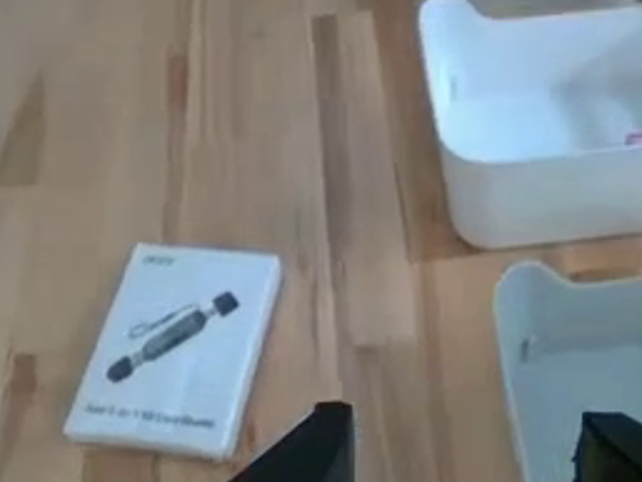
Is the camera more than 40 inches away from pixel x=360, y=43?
No.
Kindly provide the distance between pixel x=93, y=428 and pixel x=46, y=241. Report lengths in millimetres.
142 millimetres.
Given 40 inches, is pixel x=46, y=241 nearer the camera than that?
Yes.
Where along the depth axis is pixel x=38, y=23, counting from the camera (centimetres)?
63.1 centimetres.
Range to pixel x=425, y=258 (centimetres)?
45.6 centimetres.
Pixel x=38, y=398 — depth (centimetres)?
43.2 centimetres.
